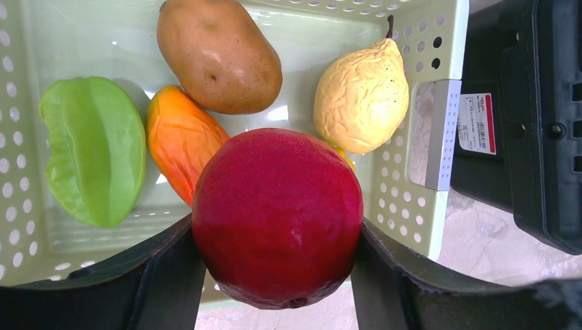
lens-to-smooth red round fruit distance = 10 centimeters.
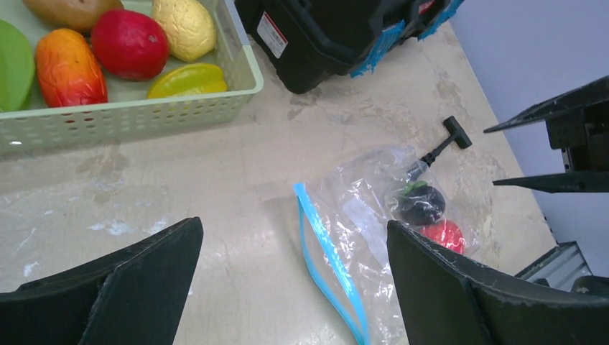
lens-to-smooth red round fruit located at (130, 43) distance = 32 centimeters.
